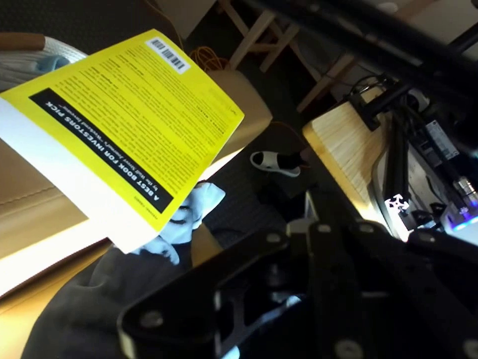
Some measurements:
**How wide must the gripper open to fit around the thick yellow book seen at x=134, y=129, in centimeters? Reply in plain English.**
About 13.7 centimeters.

